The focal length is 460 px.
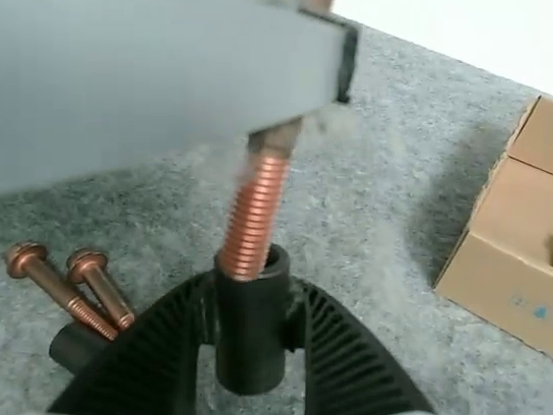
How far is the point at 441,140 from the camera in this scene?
342 mm

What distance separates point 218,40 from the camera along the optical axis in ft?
0.150

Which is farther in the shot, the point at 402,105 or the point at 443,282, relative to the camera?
the point at 402,105

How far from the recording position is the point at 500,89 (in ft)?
1.320

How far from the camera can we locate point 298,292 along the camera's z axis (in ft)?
0.361

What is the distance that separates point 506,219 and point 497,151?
74mm

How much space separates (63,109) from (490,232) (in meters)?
0.283

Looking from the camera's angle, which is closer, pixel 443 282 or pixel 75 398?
pixel 75 398

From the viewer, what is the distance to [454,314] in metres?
0.237

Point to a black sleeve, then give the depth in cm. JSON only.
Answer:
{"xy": [251, 320], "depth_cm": 10.2}

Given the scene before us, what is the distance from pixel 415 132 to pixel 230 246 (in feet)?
0.917

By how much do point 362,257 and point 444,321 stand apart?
5.3 cm

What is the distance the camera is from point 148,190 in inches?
10.88

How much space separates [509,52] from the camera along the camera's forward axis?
40.5cm

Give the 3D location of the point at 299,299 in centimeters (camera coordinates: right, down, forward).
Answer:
(0.5, 2.2, 10.9)

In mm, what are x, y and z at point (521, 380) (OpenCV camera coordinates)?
(114, 81, 216)

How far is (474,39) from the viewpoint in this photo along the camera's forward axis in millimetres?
417

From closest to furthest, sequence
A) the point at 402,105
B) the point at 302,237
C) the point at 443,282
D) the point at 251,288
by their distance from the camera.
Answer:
1. the point at 251,288
2. the point at 443,282
3. the point at 302,237
4. the point at 402,105
